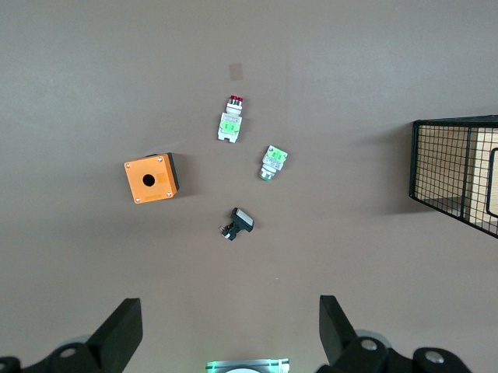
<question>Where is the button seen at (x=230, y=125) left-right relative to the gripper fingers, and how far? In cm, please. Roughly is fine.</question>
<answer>3 centimeters left</answer>
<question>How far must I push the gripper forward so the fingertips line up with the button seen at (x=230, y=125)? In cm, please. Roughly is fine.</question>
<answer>approx. 40 centimeters</answer>
